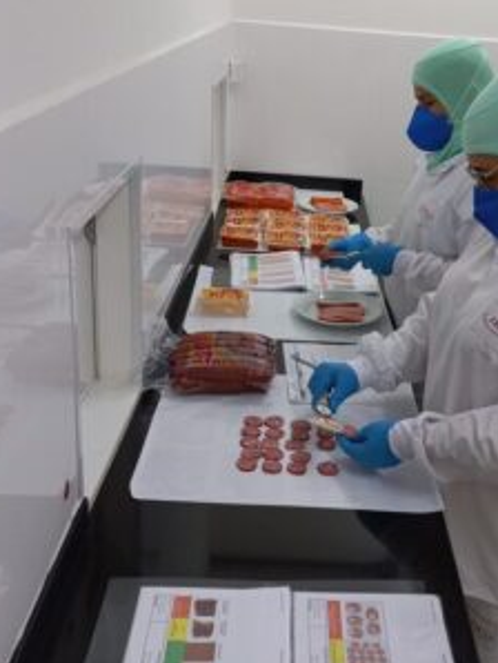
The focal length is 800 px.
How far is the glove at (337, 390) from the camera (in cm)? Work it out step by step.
Edge pixels: (333, 361), (333, 414)
Actual size ~ 10.4 cm
Size in the image = 414 - 361 = 53 px
Depth = focal length * actual size / size in the image = 800 * 10.4 / 53 = 157.0 cm
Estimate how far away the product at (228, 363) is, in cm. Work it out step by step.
Edge pixels: (168, 363), (276, 363)
Actual size ~ 23.9 cm
Size in the image = 276 - 168 = 108 px
Depth = focal length * actual size / size in the image = 800 * 23.9 / 108 = 177.0 cm
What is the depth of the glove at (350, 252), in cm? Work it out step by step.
Edge pixels: (325, 247), (370, 247)
Actual size ~ 13.3 cm
Size in the image = 370 - 325 = 45 px
Depth = focal length * actual size / size in the image = 800 * 13.3 / 45 = 236.4 cm
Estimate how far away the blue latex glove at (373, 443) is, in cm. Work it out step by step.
Edge pixels: (338, 439), (392, 428)
Actual size ~ 9.9 cm
Size in the image = sqrt((392 - 338)**2 + (439 - 428)**2) = 55 px
Depth = focal length * actual size / size in the image = 800 * 9.9 / 55 = 144.0 cm
